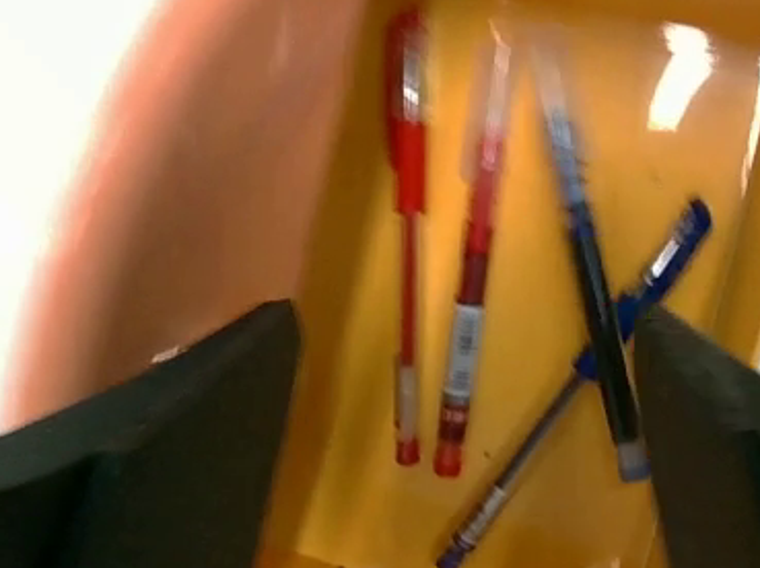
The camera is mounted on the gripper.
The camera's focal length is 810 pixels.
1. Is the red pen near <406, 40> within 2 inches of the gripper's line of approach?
yes
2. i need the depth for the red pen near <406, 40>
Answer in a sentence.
It's about 10 inches away.
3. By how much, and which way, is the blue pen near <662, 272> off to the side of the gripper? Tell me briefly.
Estimate: 2 inches right.
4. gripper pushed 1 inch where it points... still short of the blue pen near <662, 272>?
yes
